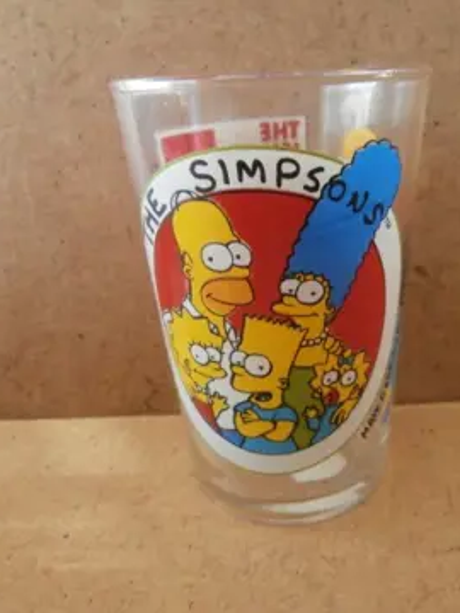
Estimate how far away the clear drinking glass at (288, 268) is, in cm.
16.2
